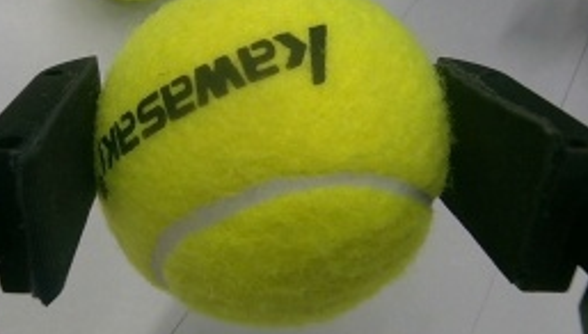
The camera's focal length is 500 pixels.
* **distance camera to the surface at (227,264) (inches):** 3
* **estimated depth of the surface at (481,197) (inches):** 4
* **lens-to-surface at (380,108) distance (inches):** 3
* **the surface at (8,307) z-depth (inches):** 6
* **distance from the surface at (8,307) to the surface at (88,131) (inches):** 4
* **the surface at (445,172) camera depth (inches):** 4
